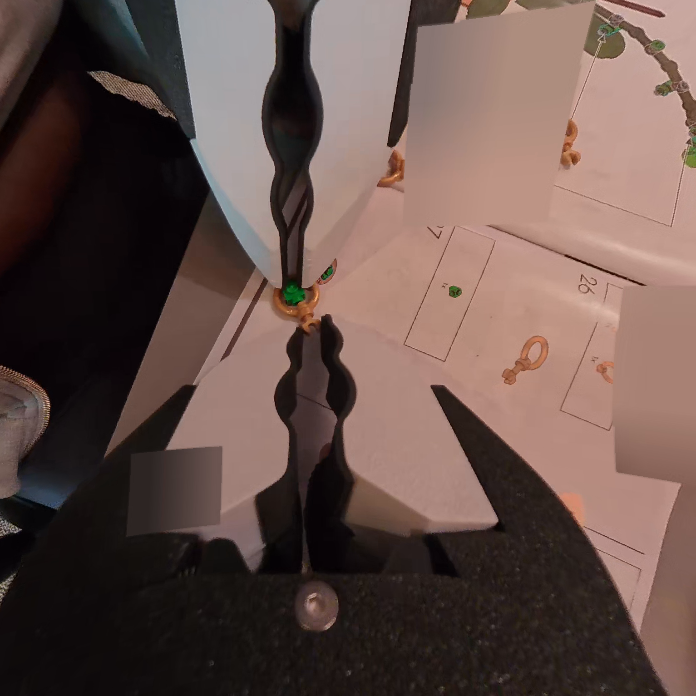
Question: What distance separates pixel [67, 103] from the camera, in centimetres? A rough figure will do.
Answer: approximately 19 cm

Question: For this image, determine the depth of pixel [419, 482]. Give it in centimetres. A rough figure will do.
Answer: approximately 7 cm

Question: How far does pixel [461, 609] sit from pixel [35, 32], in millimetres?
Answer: approximately 253 mm

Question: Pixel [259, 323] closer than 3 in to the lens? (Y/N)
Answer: N

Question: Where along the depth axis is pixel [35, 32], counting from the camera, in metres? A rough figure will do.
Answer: approximately 0.15 m

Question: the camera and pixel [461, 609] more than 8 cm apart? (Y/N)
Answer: N

